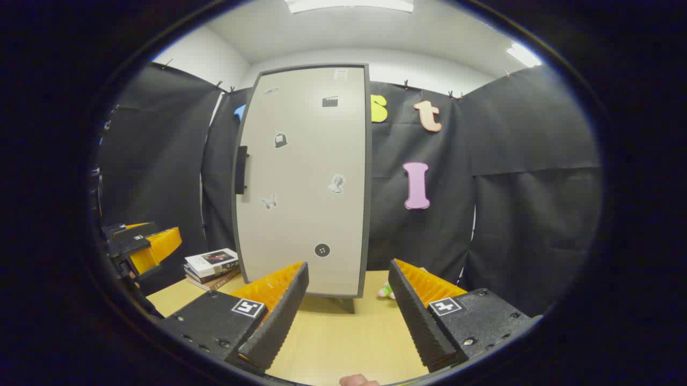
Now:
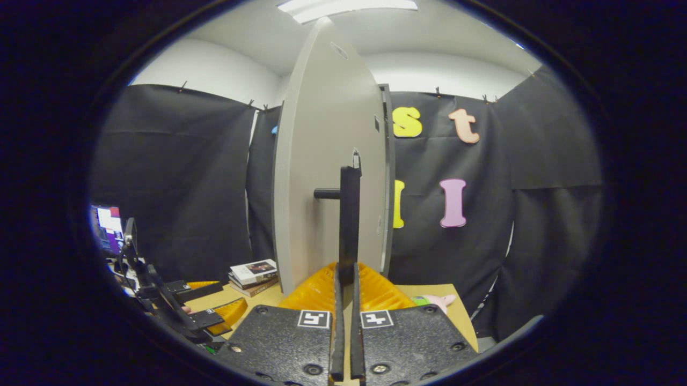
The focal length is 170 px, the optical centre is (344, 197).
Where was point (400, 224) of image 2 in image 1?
hidden
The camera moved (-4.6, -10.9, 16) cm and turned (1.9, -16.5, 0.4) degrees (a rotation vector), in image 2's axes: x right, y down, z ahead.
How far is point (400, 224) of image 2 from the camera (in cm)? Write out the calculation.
Same point in image 1: hidden, so can't triangulate
Estimated depth ≈ 85.6 cm
